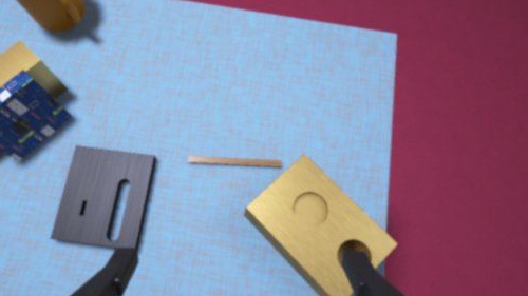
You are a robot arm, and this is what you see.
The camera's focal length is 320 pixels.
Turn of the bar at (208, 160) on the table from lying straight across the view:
1°
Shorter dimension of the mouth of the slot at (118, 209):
0.015 m
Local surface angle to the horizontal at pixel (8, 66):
0°
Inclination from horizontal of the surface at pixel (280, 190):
0°
